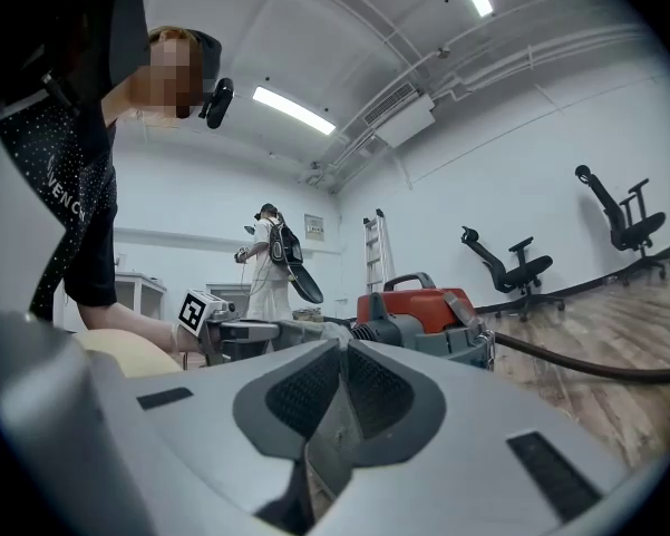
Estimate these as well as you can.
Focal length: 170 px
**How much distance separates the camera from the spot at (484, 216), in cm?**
About 169.0cm from the camera.

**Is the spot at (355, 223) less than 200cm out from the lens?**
no

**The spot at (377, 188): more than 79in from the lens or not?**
yes

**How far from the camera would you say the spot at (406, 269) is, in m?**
2.622m, roughly.

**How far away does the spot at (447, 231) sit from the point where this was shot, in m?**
Roughly 2.100m.

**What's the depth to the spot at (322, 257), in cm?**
It's about 358.5cm away.

